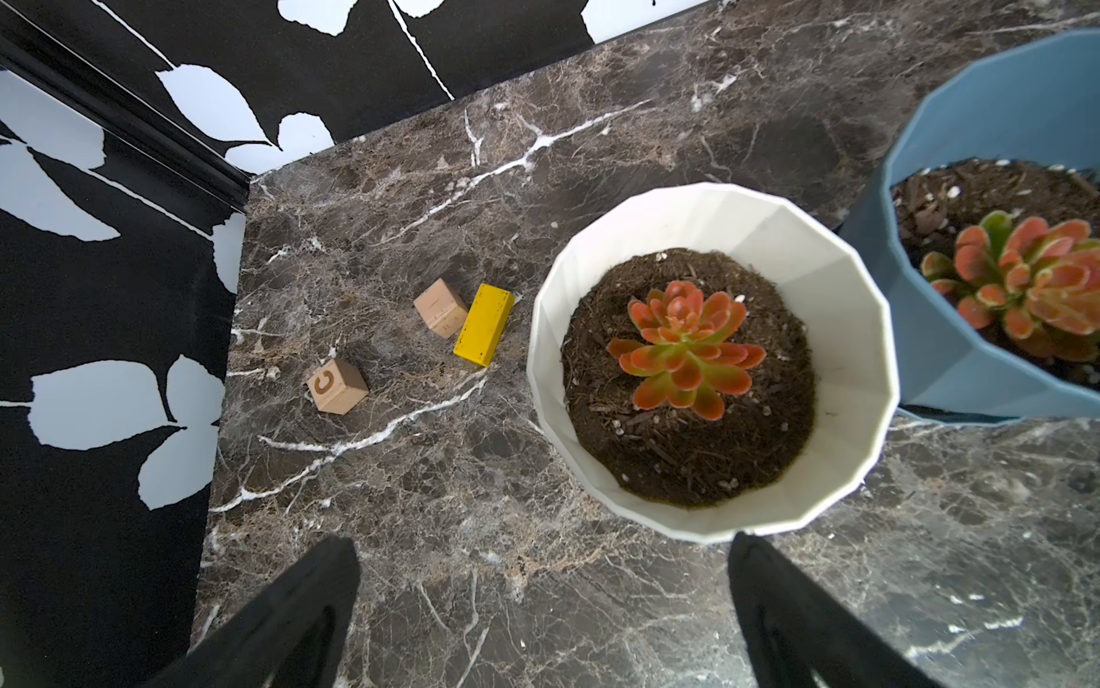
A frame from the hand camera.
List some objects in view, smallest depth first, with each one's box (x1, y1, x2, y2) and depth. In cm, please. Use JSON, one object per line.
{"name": "white plant pot", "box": [527, 183, 899, 543], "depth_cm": 16.5}
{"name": "red green succulent", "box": [607, 281, 765, 420], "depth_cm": 17.0}
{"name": "yellow block", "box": [454, 283, 514, 366], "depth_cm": 30.5}
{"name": "wooden cube", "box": [414, 279, 467, 338], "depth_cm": 30.5}
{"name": "wooden cube", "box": [308, 359, 368, 415], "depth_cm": 30.9}

